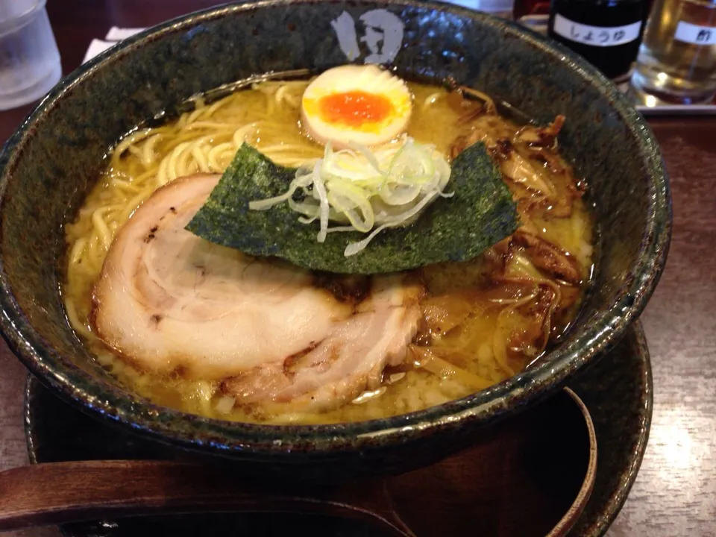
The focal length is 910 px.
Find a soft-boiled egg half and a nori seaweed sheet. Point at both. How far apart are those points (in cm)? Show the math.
Soft-boiled egg half: pixel (356, 106), depth ≈ 34.5 cm
Nori seaweed sheet: pixel (385, 250), depth ≈ 28.0 cm
Gap across the image ≈ 5.6 cm
Depth gap = 34.5 - 28.0 = 6.5 cm
Straight-line distance = √(gap across the image² + depth gap²) = √(5.6² + 6.5²) = 8.6 cm
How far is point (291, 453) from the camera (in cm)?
21.4
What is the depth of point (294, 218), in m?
0.285
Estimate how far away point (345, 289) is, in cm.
28.1
